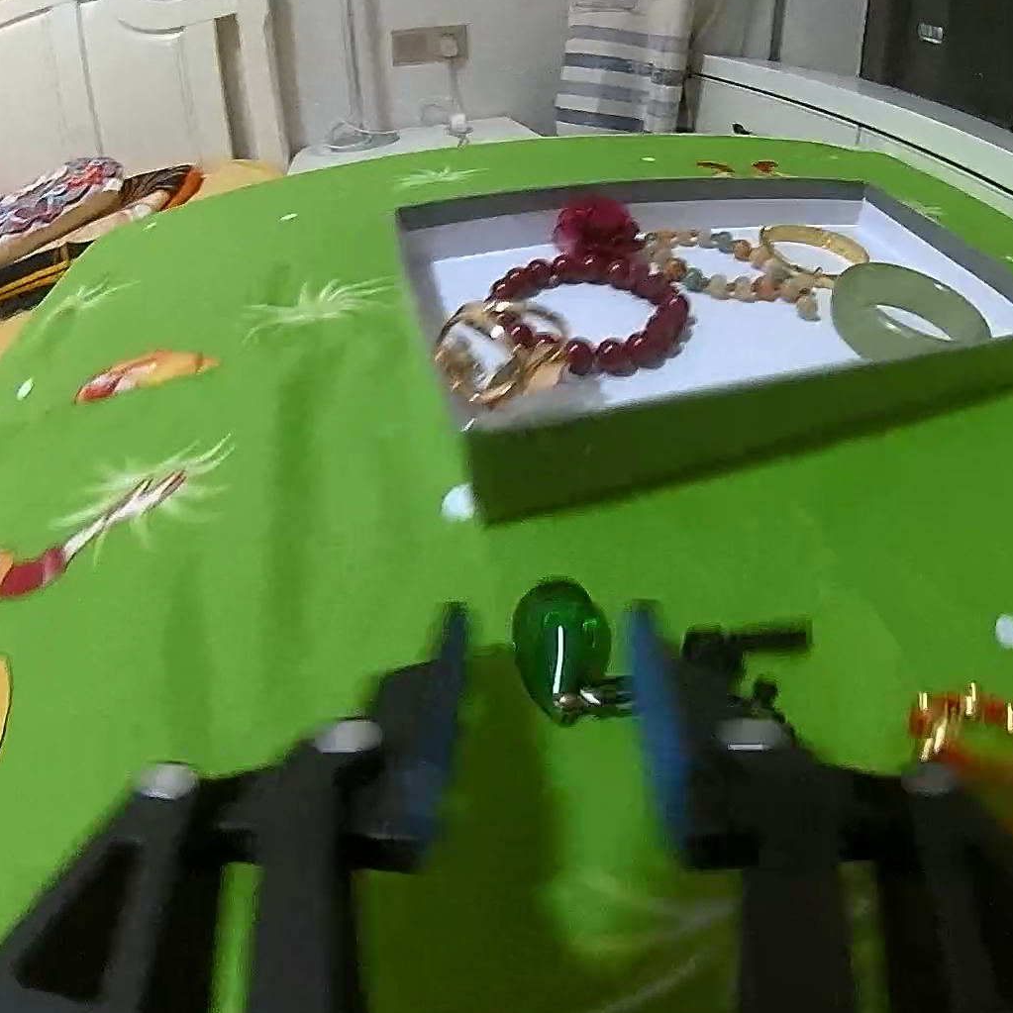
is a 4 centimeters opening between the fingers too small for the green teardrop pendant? no
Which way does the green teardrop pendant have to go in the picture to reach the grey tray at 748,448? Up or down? up
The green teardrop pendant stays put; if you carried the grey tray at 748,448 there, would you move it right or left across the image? left
